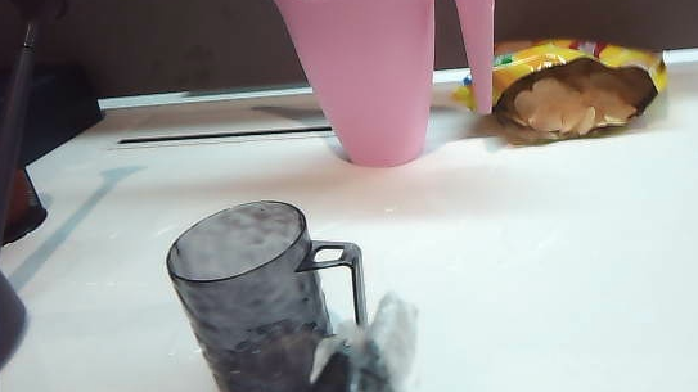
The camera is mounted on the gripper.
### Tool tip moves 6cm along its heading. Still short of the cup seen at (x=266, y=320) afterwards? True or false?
true

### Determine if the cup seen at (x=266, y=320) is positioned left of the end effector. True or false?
true

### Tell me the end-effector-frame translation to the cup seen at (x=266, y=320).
left: 7.1cm, then down: 16.9cm, then forward: 14.7cm

